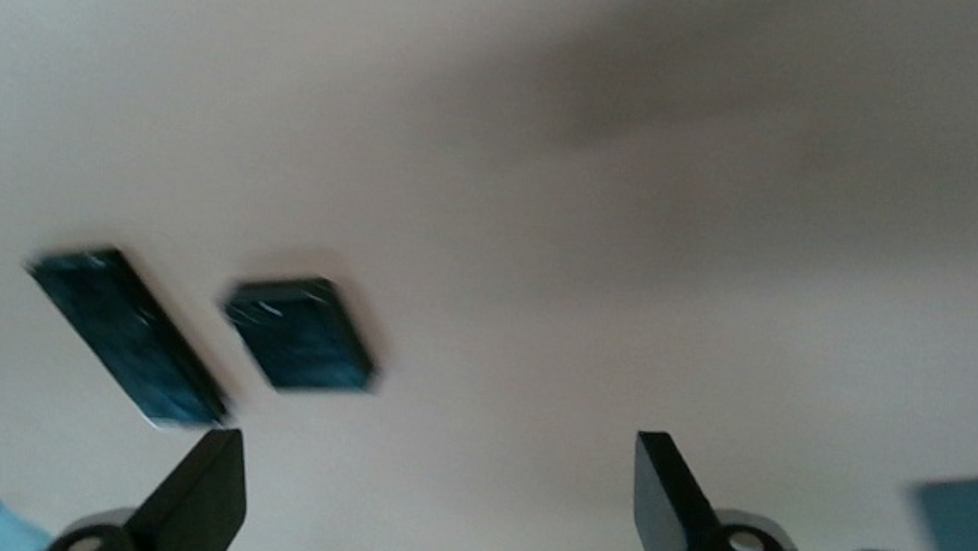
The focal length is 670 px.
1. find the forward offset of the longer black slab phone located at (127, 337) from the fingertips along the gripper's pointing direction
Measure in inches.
10 in in the pointing direction.
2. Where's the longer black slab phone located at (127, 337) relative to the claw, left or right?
Left, judging by the image.
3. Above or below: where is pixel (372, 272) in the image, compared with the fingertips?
In the image, pixel (372, 272) is above the fingertips.
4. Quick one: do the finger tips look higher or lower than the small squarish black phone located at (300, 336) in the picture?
In the picture, the finger tips appear lower than the small squarish black phone located at (300, 336).
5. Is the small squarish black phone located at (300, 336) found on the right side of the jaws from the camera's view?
nope
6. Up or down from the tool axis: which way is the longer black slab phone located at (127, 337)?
Shift down.
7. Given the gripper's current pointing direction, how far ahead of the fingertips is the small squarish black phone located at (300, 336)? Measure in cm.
Approx. 21 cm.
